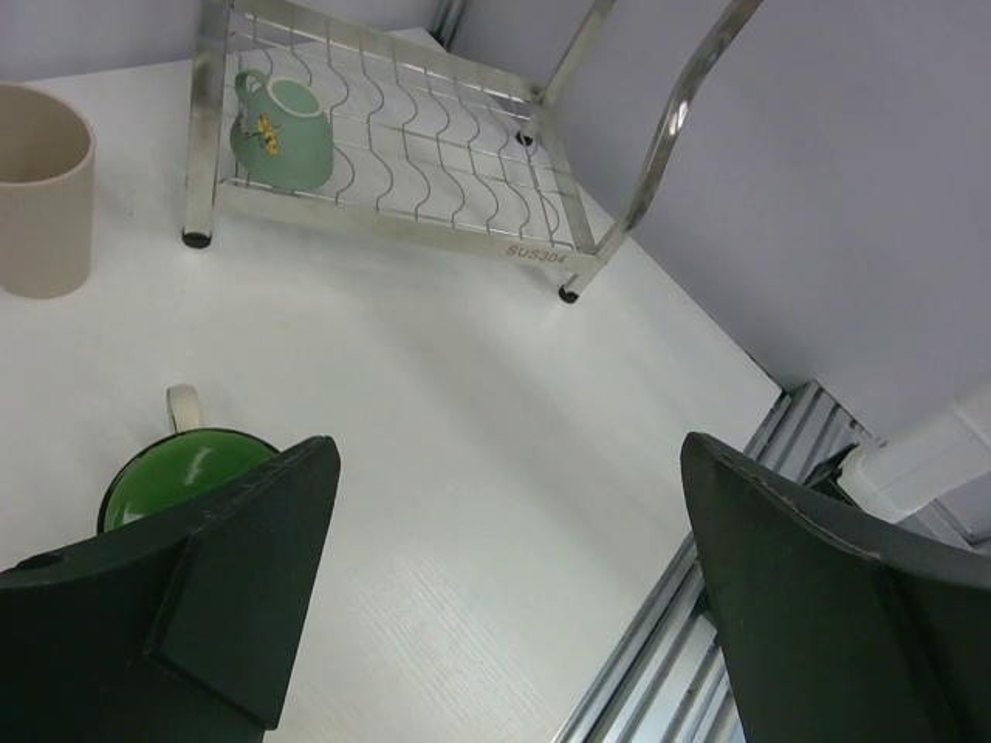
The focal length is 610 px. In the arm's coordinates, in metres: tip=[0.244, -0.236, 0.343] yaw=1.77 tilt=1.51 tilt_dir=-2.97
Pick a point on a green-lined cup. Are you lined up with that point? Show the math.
Green-lined cup: pixel (180, 474)
Spot straight below the gripper: (308, 674)
Error right in the image ≈ -0.103 m
Error up in the image ≈ 0.089 m
Image right, in the arm's axes = (cos(yaw), sin(yaw)) = (cos(1.77), sin(1.77)) = (-0.198, 0.980)
Image up, in the arm's axes = (-sin(yaw), cos(yaw)) = (-0.980, -0.198)
Move = error right · image right + error up · image up = -0.103 · (-0.198, 0.980) + 0.089 · (-0.980, -0.198) = (-0.067, -0.119) m
New position = tip + move = (0.244, -0.236) + (-0.067, -0.119) = (0.177, -0.355) m
Length of the move = √((-0.067)² + (-0.119)²) = 0.137 m
Lined up (within 0.02 m)? 0.137 ≥ 0.02, so no
